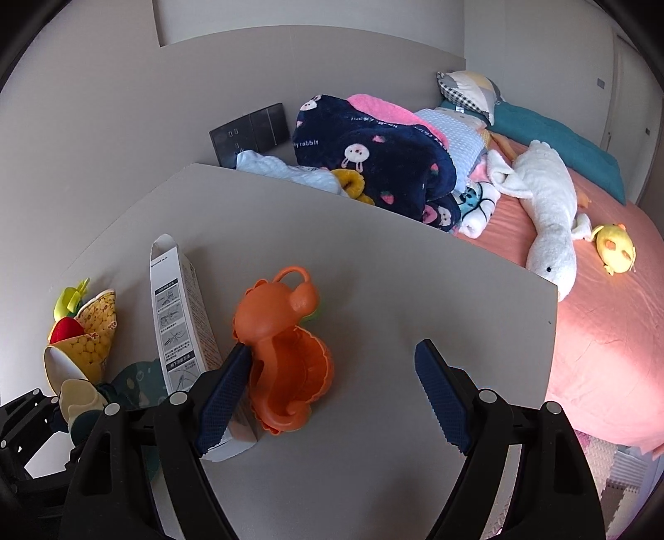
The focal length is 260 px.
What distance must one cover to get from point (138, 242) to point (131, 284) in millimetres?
69

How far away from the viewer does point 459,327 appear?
0.133 metres

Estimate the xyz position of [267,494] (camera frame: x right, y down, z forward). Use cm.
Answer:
(-3.0, 10.1, 8.5)

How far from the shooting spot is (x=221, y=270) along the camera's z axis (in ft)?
0.584

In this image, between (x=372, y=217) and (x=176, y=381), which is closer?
(x=176, y=381)

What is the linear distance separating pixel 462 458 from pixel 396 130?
42.5 centimetres

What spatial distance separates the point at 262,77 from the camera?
350 millimetres

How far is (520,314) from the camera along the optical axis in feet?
0.432

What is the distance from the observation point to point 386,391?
11.6 centimetres

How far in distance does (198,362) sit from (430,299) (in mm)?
132

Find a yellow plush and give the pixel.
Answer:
[618,245]

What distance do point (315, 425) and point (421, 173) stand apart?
341 mm

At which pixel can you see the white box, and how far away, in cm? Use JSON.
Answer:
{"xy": [182, 324], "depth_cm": 11.8}

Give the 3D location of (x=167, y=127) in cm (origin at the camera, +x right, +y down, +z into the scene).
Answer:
(-25.0, -23.0, 27.3)

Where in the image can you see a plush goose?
(547, 207)

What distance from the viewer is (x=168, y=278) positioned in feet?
0.461

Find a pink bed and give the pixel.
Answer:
(601, 332)

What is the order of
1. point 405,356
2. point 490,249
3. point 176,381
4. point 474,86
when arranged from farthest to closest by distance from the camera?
point 474,86 → point 490,249 → point 405,356 → point 176,381

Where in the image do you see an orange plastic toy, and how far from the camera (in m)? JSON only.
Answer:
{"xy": [286, 353], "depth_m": 0.110}

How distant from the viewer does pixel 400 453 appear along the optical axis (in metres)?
0.095

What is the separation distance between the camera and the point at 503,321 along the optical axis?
0.131m

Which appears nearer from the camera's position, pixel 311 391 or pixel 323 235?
pixel 311 391
